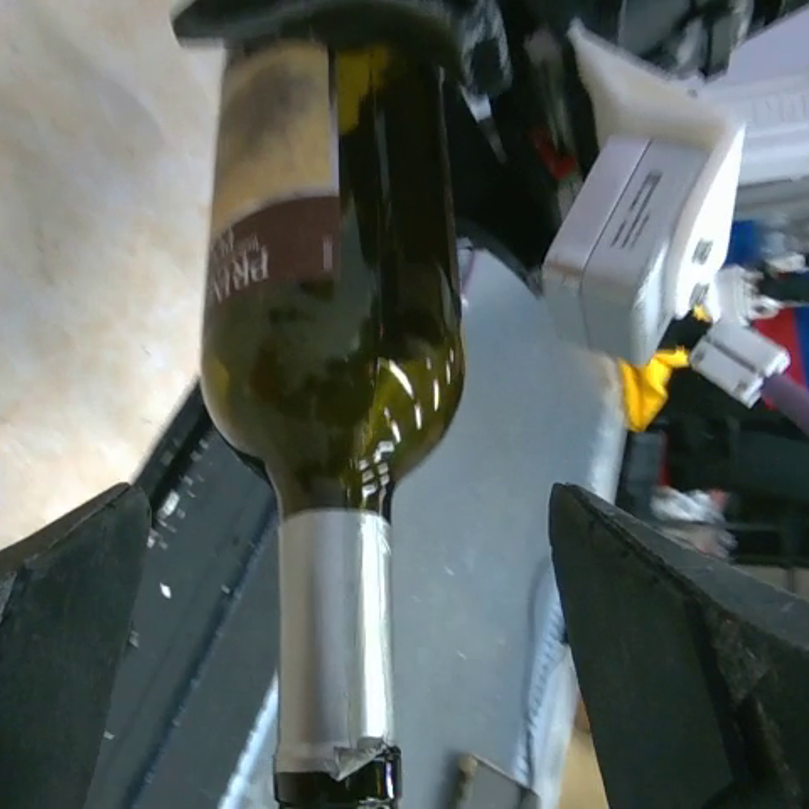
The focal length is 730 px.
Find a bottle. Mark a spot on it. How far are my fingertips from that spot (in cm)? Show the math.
Where the fingertips would meet: at (345, 499), depth ≈ 14.9 cm
Bottle: at (331, 353), depth ≈ 17.7 cm
Ahead = object depth − fingertip depth = 17.7 − 14.9 = 2.8 cm
Right of the fingertips ≈ -0.3 cm
Down from the fingertips ≈ -3.2 cm
Distance = √(ahead² + right² + down²) = √(2.8² + (-0.3)² + (-3.2)²) = 4.3 cm
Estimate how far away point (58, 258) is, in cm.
29.9
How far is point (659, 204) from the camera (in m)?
0.16
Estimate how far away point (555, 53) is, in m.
0.18
